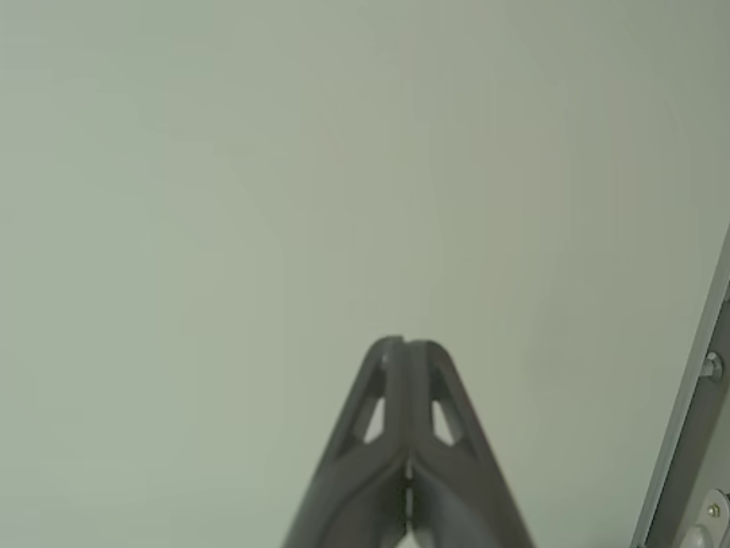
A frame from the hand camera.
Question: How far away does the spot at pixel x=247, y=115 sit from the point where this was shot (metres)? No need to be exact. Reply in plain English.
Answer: The camera's distance to the spot at pixel x=247, y=115 comes out to 0.61 m.

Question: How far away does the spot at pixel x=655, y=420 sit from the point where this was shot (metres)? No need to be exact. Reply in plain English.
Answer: The camera's distance to the spot at pixel x=655, y=420 comes out to 0.79 m.

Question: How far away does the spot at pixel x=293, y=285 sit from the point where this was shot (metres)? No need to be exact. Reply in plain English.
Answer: The camera's distance to the spot at pixel x=293, y=285 comes out to 0.68 m.

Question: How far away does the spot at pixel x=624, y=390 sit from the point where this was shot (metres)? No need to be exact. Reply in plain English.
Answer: The camera's distance to the spot at pixel x=624, y=390 comes out to 0.77 m.

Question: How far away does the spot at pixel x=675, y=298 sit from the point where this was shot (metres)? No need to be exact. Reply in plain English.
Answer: The camera's distance to the spot at pixel x=675, y=298 comes out to 0.71 m.

